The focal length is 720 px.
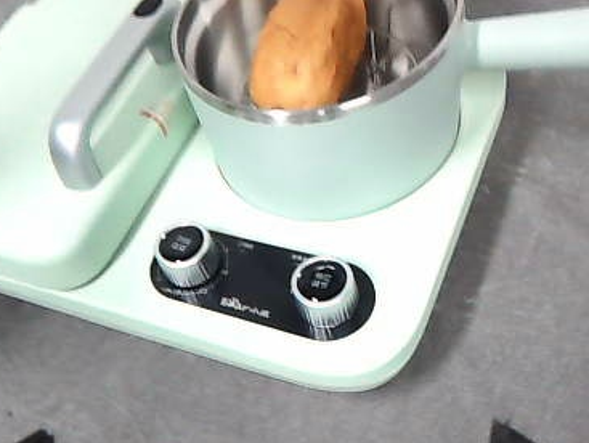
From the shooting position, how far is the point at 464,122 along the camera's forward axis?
1.457 ft

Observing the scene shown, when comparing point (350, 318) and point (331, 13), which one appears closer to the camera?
point (350, 318)

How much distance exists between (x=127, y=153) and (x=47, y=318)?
131mm

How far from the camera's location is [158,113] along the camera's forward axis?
0.45 m

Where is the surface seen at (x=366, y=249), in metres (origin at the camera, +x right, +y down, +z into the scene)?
(0.040, 0.016, 0.399)

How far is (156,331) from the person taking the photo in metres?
0.40

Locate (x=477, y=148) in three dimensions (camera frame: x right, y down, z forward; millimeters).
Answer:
(107, -42, 432)

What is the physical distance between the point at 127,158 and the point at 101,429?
163 mm

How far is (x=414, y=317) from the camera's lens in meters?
0.37

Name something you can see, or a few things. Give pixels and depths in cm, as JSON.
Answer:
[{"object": "steamer", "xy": [333, 138], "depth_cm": 36.5}]

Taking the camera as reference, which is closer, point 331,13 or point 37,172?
point 331,13

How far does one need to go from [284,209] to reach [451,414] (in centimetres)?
14.6

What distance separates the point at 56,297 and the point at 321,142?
0.609 ft

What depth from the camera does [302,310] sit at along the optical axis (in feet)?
1.22

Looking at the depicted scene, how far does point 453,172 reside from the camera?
42.2 cm

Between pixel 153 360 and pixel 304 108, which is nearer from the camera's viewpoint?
pixel 304 108

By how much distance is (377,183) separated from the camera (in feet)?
1.30

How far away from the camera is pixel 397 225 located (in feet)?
1.33
